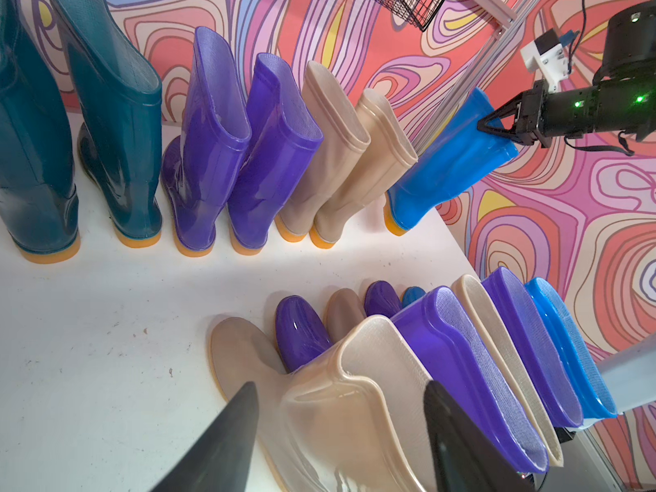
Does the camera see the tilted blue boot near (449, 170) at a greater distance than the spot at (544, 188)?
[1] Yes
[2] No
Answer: [2] No
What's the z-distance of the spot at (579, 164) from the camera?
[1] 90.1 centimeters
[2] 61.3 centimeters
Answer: [2] 61.3 centimeters
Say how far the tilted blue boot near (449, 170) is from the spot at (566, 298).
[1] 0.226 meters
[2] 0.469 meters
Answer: [2] 0.469 meters
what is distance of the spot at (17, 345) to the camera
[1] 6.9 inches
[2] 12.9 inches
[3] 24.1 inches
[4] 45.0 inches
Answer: [2] 12.9 inches
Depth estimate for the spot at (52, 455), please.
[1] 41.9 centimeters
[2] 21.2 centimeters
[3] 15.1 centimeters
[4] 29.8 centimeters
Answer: [4] 29.8 centimeters
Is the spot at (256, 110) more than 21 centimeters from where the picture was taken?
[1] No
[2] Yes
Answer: [2] Yes
